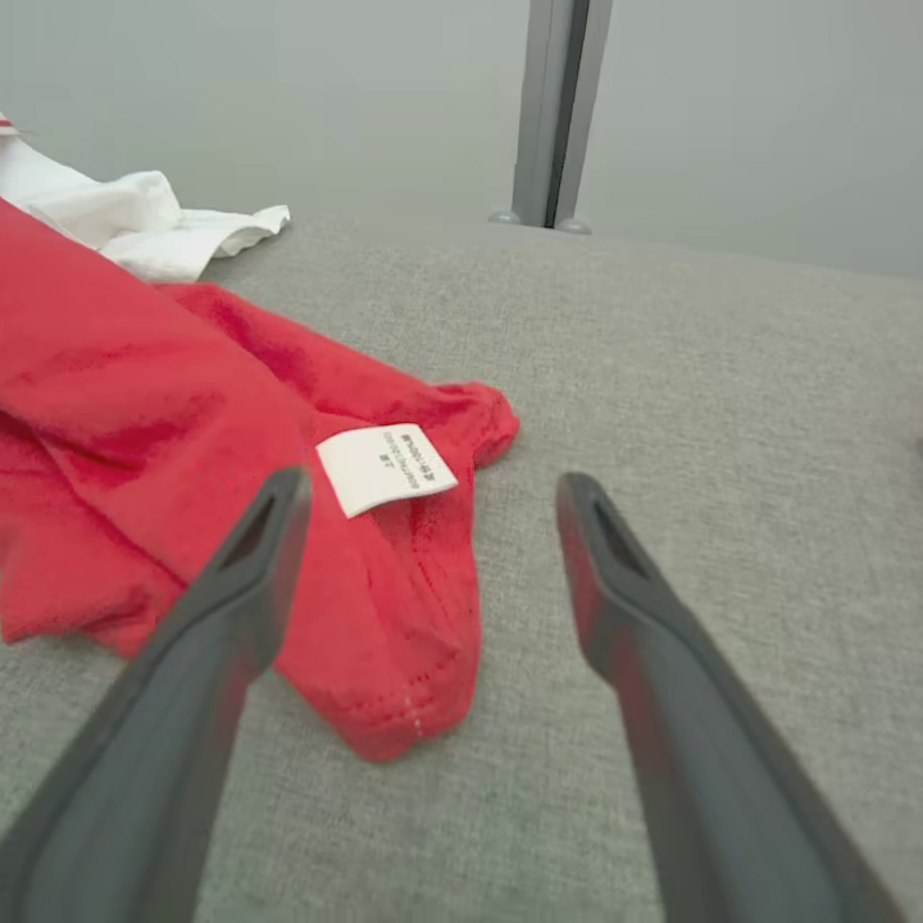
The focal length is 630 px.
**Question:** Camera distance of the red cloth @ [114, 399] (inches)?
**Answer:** Roughly 6.5 inches.

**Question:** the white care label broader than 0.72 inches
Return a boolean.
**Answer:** True

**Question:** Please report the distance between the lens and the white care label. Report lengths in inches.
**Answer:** That's 6.4 inches.

